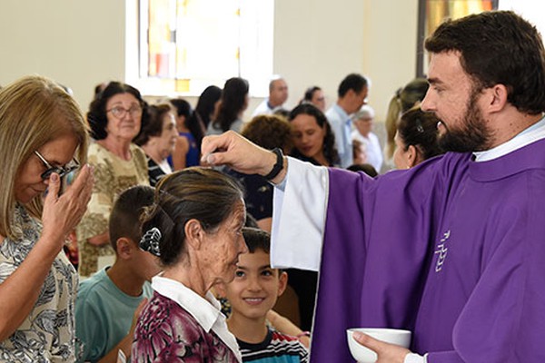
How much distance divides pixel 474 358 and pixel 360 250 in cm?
62

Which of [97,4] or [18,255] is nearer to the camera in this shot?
[18,255]

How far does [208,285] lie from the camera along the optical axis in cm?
237

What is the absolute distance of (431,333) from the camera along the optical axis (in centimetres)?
242

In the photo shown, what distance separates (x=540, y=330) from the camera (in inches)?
83.4

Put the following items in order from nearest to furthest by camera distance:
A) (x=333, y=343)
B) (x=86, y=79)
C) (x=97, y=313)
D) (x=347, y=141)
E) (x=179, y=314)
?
1. (x=179, y=314)
2. (x=333, y=343)
3. (x=97, y=313)
4. (x=347, y=141)
5. (x=86, y=79)

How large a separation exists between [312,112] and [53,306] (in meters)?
3.37

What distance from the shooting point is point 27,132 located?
7.52 ft

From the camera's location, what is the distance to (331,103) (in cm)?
1156

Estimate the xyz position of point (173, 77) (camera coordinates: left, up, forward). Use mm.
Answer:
(1273, 1343, 12281)

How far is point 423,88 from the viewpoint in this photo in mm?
5152

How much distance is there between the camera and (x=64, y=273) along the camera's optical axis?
247cm

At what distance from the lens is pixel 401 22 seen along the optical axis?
11.3 metres

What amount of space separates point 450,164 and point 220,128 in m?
5.31

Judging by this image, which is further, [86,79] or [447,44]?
[86,79]

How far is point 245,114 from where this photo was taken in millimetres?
11945

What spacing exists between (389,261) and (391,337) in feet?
1.07

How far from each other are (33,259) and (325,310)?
33.9 inches

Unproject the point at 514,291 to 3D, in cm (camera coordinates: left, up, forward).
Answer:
(-54, -25, 212)

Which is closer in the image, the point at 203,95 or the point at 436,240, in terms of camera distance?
the point at 436,240

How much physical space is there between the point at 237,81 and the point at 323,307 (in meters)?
5.50

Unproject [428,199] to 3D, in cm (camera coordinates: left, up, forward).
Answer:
(-42, -5, 259)

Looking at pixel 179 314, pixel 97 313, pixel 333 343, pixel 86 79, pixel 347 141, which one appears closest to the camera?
pixel 179 314
